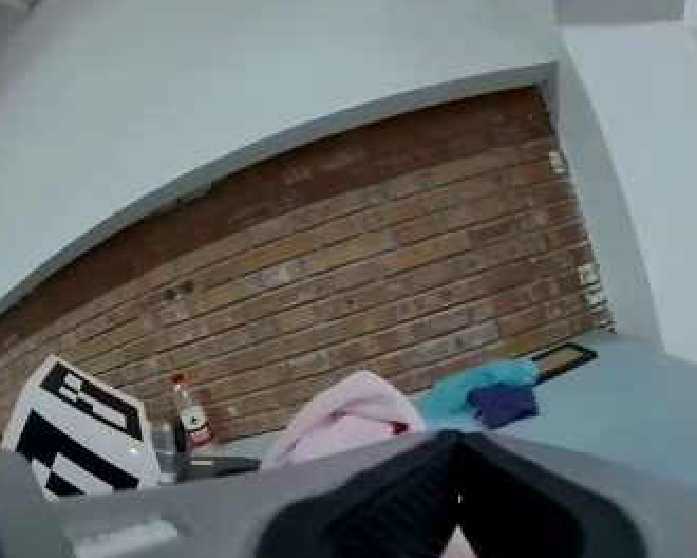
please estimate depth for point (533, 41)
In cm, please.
54.7
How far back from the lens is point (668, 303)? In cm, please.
43.7
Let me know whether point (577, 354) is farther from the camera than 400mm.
yes
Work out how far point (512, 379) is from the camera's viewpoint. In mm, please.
528
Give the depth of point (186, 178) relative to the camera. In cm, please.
77.7
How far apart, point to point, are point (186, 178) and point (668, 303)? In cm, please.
113.7
